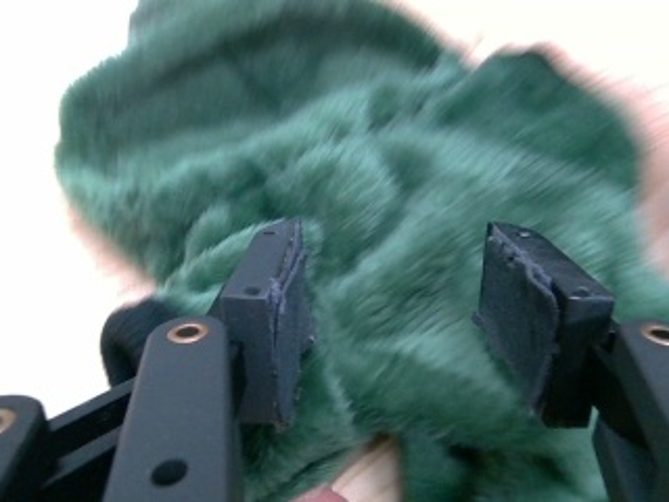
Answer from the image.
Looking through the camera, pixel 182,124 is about 0.152 m away.
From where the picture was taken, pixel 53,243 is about 0.126 m away.
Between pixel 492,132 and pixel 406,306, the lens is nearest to pixel 406,306.
